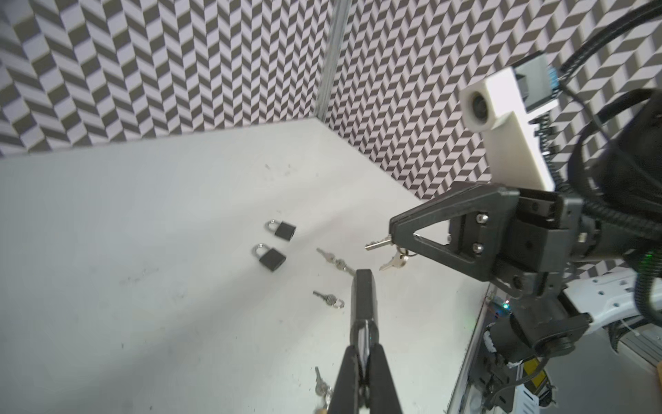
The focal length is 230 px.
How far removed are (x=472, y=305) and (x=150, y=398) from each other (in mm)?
503

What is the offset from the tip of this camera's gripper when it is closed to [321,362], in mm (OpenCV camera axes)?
(-48, 118, 217)

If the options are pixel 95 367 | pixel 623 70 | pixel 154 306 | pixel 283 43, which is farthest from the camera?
pixel 283 43

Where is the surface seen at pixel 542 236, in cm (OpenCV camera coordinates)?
(11.4, 0.4, 14.3)

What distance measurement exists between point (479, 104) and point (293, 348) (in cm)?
32.5

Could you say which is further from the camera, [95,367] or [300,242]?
[300,242]

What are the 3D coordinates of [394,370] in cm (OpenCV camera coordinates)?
(5.2, 19.3, 33.7)

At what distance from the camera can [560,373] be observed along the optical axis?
0.430m

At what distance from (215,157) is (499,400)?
0.662 metres

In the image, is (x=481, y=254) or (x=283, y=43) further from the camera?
(x=283, y=43)

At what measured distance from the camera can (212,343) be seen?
28.4cm

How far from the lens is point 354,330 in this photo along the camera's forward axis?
89 mm

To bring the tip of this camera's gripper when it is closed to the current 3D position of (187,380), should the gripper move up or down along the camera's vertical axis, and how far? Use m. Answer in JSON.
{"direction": "down", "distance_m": 0.106}

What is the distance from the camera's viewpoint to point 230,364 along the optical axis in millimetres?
277

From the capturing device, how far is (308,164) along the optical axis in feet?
1.977

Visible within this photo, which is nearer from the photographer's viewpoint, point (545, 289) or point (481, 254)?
point (545, 289)

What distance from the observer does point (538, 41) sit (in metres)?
0.469

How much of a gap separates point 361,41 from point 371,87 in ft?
0.378

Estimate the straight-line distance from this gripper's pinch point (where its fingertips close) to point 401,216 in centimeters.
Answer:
10.6

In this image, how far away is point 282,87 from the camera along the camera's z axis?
0.669 m

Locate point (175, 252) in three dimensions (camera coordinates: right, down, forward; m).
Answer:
(-0.269, 0.035, 0.341)

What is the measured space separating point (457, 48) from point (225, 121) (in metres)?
0.594

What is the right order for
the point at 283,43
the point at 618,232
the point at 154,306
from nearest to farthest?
the point at 618,232 < the point at 154,306 < the point at 283,43

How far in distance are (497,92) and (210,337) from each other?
37.0 centimetres

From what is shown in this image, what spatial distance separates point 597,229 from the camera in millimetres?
169

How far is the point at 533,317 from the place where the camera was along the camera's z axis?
340 mm

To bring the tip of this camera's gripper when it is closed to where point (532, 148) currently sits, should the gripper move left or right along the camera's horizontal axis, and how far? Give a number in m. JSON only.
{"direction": "right", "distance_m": 0.114}
